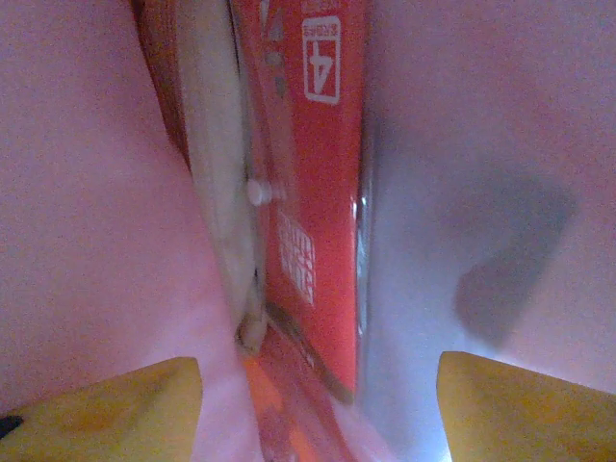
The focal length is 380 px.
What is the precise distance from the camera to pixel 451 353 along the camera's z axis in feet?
0.28

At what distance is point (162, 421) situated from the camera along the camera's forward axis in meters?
0.07

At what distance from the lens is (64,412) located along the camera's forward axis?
0.222 ft

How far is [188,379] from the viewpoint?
0.09m

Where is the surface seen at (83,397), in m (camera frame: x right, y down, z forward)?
(-0.043, 0.031, 0.072)

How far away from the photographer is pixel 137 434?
0.06 metres

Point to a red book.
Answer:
(322, 192)

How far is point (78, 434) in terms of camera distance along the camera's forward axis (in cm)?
6.1

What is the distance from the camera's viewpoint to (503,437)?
62mm

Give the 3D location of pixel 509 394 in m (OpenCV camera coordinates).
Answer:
(0.037, 0.029, 0.069)

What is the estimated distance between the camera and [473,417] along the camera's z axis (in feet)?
0.24
